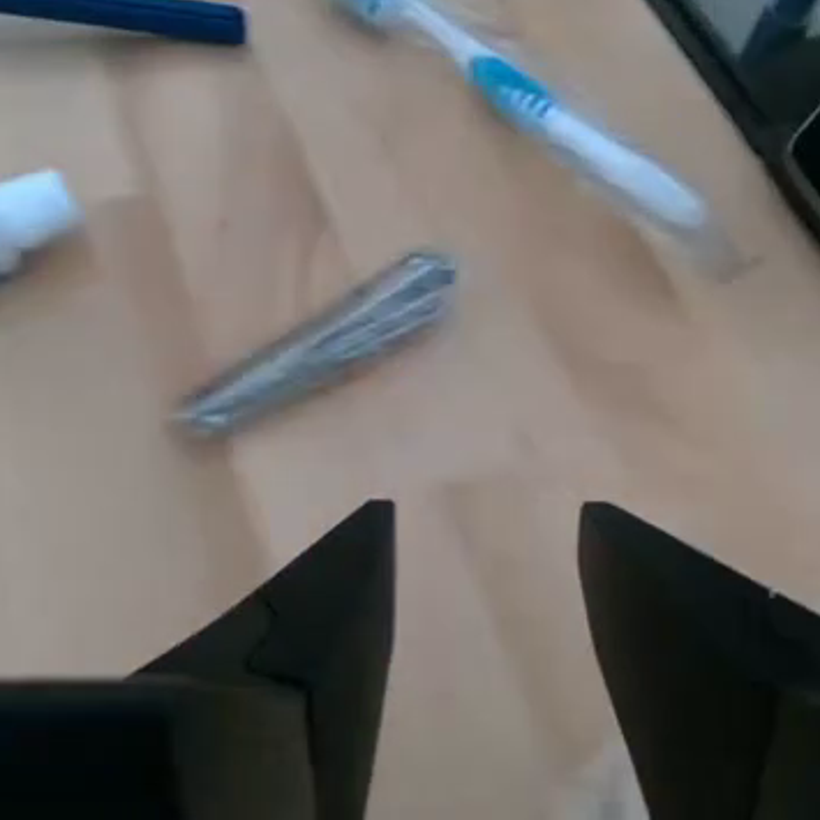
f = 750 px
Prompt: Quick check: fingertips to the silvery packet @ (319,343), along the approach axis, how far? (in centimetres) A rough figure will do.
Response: ~10 cm

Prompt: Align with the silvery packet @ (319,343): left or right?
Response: left

